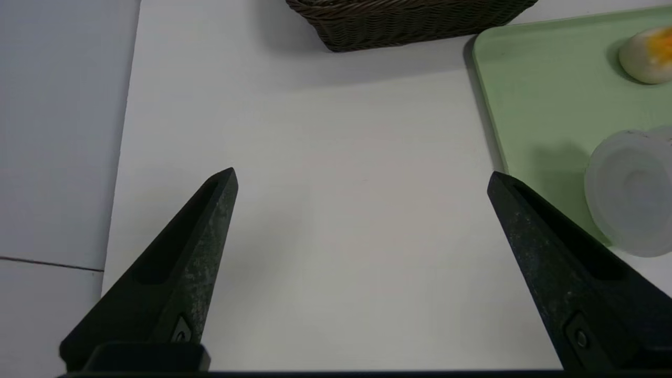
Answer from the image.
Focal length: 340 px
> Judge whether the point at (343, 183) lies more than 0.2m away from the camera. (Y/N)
Y
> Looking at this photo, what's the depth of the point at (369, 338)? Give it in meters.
0.307
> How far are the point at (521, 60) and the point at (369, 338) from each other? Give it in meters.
0.351
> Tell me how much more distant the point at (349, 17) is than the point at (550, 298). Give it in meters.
0.244
